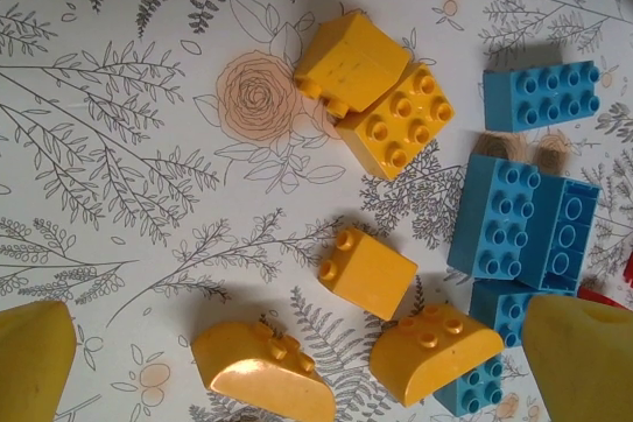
1. The blue lego located at column 533, row 98, relative to the gripper: left side or right side?
Right
2. Along the approach direction, how far must the gripper still advance to reach the blue lego located at column 533, row 98?
15.7cm
3. Please report the left/right offset of the curved orange-yellow lego located at column 258, row 367 from the gripper.
1.4cm to the left
